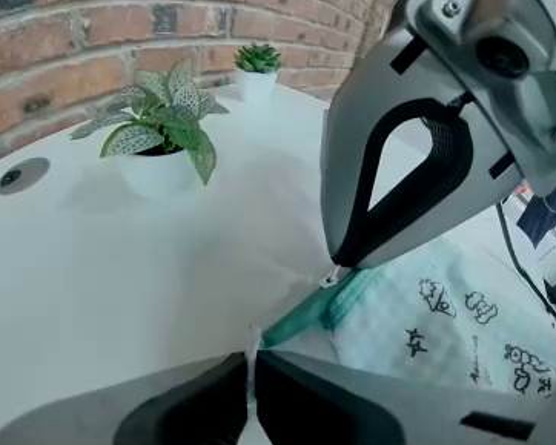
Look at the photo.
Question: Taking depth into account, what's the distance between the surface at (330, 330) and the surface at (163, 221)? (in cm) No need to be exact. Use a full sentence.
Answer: As the crow flies, the surface at (330, 330) to the surface at (163, 221) is 13 centimeters.

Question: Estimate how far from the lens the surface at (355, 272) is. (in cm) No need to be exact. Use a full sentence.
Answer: The surface at (355, 272) lies at roughly 14 centimeters from the camera.

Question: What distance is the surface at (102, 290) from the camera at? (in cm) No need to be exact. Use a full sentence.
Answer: The z-distance from the camera to the surface at (102, 290) is 11 centimeters.

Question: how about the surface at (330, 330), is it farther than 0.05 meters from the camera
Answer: Yes

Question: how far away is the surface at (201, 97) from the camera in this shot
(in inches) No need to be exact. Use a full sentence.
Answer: The surface at (201, 97) appears at a camera distance of 6 inches.

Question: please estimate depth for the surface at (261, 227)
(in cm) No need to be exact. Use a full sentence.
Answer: The surface at (261, 227) appears at a camera distance of 17 centimeters.

